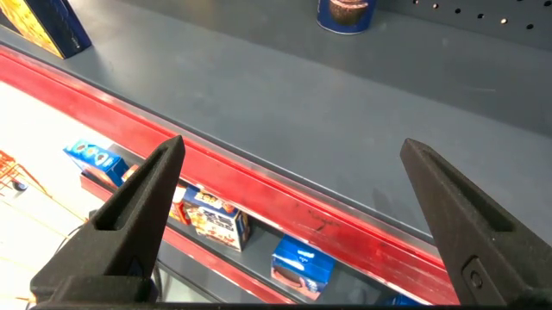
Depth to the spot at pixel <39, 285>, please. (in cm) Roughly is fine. 6 cm.
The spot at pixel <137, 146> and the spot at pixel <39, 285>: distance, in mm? 219 mm.
